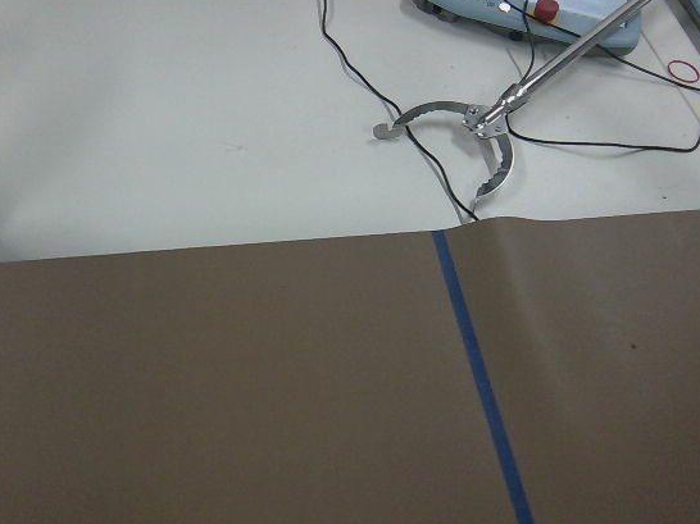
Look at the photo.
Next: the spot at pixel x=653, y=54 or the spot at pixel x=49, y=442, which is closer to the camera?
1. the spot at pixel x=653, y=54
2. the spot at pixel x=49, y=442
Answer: 2
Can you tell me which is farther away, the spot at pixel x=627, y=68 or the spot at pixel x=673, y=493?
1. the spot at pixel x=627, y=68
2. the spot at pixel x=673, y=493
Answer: 1
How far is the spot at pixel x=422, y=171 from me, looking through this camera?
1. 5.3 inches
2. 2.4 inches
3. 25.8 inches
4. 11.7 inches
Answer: 3
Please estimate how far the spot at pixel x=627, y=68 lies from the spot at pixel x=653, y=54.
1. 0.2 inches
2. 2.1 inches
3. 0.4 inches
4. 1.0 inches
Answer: 2
